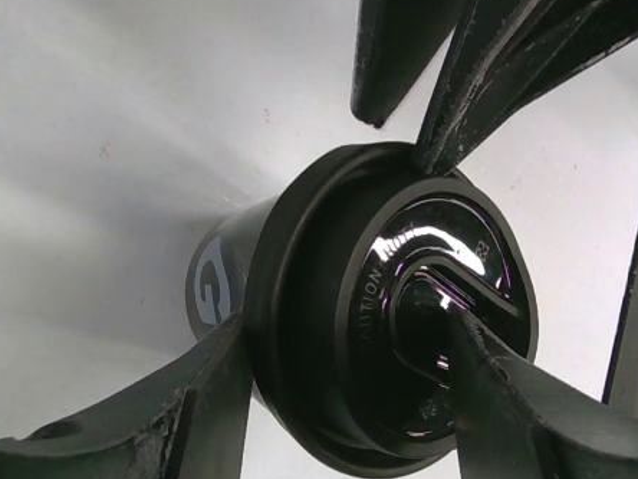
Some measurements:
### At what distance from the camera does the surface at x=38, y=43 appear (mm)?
around 192 millimetres

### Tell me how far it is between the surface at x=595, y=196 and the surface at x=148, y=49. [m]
around 0.289 metres

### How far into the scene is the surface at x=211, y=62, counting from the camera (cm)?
around 22.3 centimetres

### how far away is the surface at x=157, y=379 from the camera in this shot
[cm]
around 10.1 centimetres

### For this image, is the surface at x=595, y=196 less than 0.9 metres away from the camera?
yes

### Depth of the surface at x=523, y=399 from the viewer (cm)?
around 8.6 centimetres

